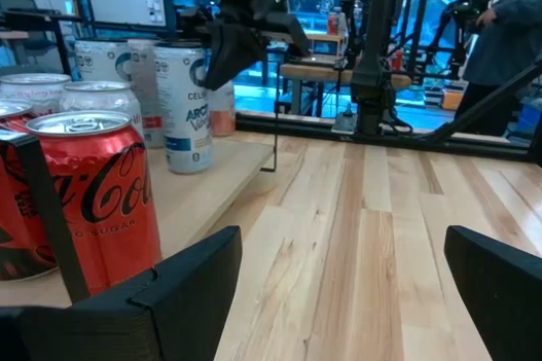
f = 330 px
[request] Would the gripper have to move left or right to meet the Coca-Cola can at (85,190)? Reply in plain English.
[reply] Horizontally, the Coca-Cola can at (85,190) is offset from the gripper to the left.
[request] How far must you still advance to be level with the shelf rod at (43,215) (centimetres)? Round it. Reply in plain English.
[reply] Projected onto the approach axis, the distance from the fingertips to the shelf rod at (43,215) comes to 6 centimetres.
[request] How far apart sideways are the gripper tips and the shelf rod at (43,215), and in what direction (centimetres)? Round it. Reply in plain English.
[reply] The side-to-side move that centers the gripper on the shelf rod at (43,215) is 15 centimetres left.
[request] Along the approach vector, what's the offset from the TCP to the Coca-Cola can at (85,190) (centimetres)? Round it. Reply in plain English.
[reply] Along the tool axis, the Coca-Cola can at (85,190) sits beyond the tool tip by 8 centimetres.
